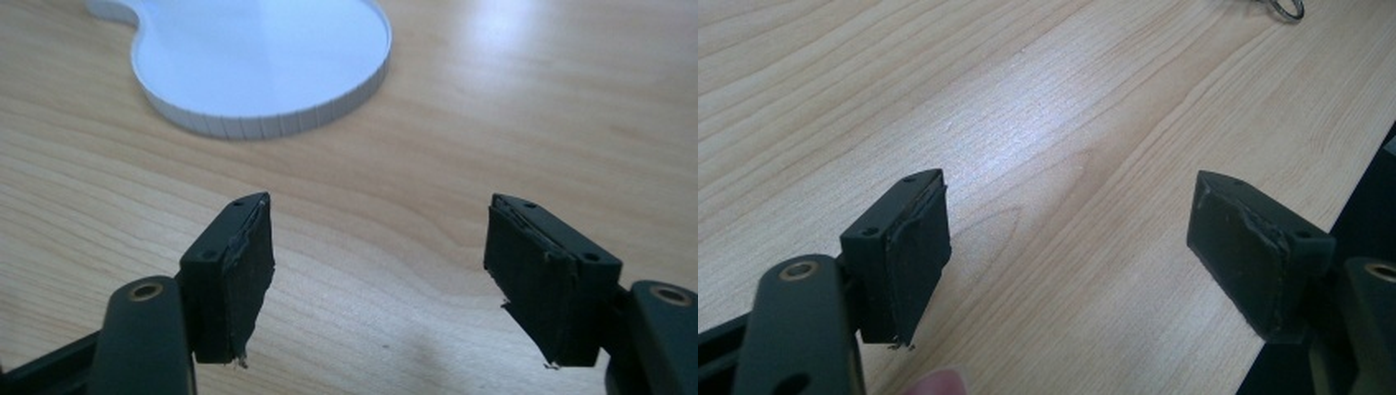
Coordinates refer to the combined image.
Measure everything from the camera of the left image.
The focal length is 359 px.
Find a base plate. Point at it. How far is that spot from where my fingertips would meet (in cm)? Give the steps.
Where the fingertips would meet: pixel (376, 218), depth ≈ 11.2 cm
Base plate: pixel (265, 56), depth ≈ 22.6 cm
Forward = object depth - fingertip depth = 22.6 - 11.2 = 11.4 cm
Right of the fingertips ≈ -6.1 cm
Down from the fingertips ≈ -9.5 cm
Distance = sqrt(forward^2 + right^2 + down^2) = sqrt(11.4^2 + (-6.1)^2 + (-9.5)^2) = 16.0 cm
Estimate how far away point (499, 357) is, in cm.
13.6
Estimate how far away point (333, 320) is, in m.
0.144
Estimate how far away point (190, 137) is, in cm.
20.1
